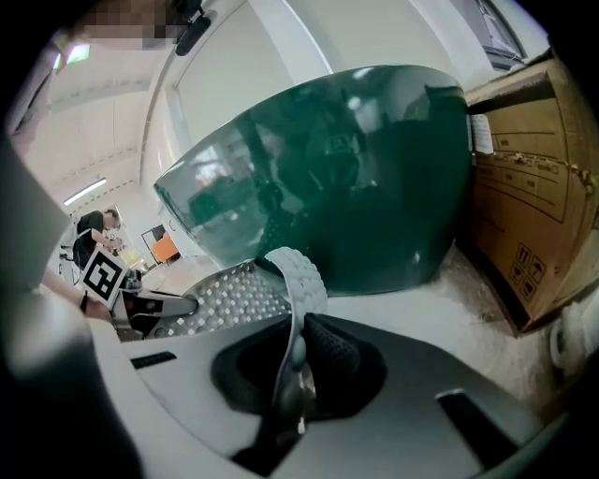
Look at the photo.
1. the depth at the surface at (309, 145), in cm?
I'd estimate 21.4 cm.
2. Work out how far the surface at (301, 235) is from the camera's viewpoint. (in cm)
It's roughly 33.1 cm from the lens.
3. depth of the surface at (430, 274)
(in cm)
That's 33.0 cm.
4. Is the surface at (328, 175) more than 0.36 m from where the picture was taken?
nope
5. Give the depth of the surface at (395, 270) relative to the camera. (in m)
It's 0.337 m away.
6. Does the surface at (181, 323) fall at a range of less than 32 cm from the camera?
yep
